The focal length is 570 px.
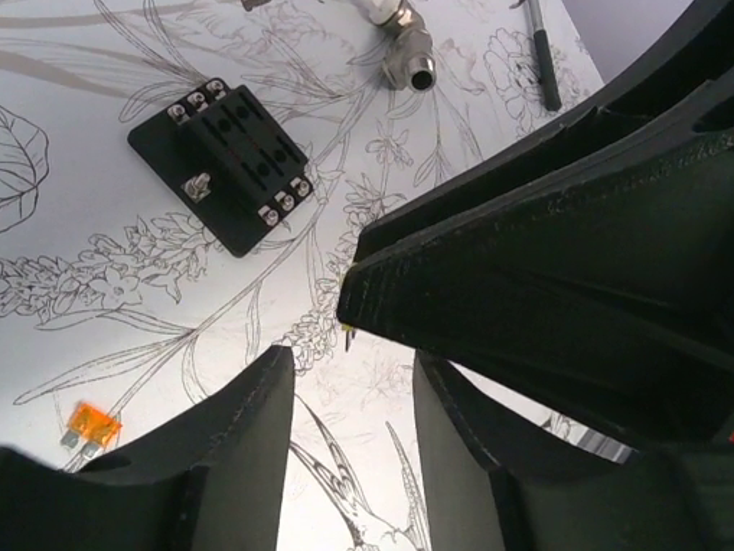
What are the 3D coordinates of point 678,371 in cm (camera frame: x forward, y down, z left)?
(11.7, 2.0, -6.5)

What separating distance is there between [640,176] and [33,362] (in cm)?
24.2

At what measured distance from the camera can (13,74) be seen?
0.871ft

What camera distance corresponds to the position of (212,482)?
0.07 meters

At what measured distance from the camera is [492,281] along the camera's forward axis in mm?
116

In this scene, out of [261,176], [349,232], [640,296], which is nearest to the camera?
[640,296]

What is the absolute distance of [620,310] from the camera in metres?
0.11

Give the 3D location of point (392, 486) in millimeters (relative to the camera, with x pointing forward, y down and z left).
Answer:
(322, 122, -15)

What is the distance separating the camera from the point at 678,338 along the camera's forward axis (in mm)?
105

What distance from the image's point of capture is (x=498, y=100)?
49.0 centimetres

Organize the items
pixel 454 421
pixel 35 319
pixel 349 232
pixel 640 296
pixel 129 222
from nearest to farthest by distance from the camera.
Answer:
pixel 454 421 → pixel 640 296 → pixel 35 319 → pixel 129 222 → pixel 349 232

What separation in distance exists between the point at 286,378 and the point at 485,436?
0.06 m

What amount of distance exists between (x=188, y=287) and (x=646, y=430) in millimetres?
228

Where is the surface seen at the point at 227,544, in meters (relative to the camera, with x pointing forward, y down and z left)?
(0.080, 0.039, 0.020)

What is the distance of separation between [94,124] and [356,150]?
0.16m

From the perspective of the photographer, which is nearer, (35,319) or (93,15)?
(35,319)

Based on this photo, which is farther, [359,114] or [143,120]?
[359,114]

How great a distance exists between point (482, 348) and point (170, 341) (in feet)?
0.64

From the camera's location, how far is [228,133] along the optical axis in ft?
0.99

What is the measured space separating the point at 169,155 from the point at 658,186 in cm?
25.5

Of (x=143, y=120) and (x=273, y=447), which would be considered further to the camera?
(x=143, y=120)

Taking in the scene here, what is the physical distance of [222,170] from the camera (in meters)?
0.30

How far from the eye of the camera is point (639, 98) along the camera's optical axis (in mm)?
124
